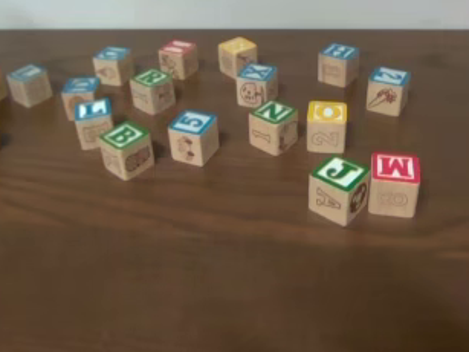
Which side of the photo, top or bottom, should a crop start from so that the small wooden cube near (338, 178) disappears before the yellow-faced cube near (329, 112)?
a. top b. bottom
b
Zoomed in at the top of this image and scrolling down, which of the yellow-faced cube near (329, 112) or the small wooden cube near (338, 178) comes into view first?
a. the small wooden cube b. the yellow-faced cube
b
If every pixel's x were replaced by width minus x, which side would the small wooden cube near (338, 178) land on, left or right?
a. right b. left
b
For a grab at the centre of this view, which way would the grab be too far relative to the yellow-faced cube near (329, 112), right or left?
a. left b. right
a
